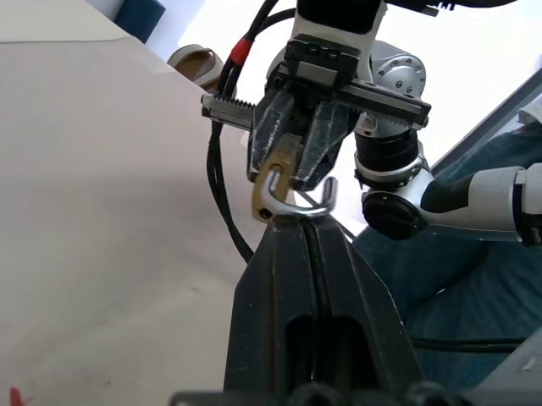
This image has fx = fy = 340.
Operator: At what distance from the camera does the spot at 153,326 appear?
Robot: 20.4 centimetres
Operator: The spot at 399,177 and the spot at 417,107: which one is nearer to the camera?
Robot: the spot at 417,107
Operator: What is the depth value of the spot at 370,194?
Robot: 35.6 centimetres
